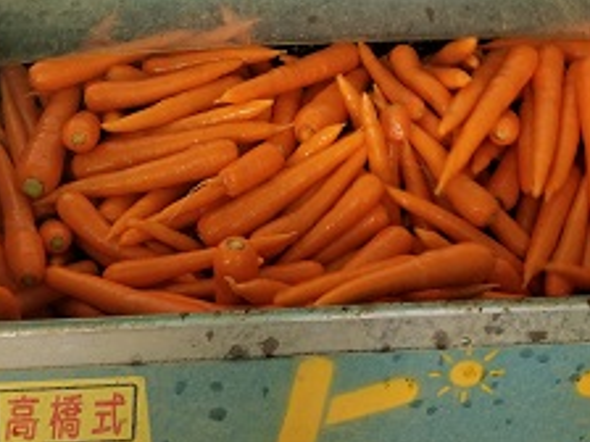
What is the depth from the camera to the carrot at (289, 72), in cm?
89.5
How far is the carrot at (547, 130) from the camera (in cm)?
89.1
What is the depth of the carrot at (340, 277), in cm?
78.8
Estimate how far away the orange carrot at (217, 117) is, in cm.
87.3
